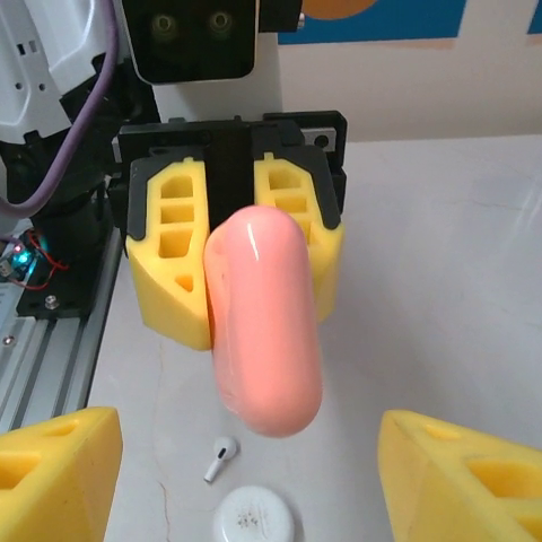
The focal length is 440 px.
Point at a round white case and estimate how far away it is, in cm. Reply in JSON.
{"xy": [255, 522], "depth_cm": 27.1}
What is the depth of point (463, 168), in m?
0.614
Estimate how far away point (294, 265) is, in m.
0.103
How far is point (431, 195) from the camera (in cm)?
56.3
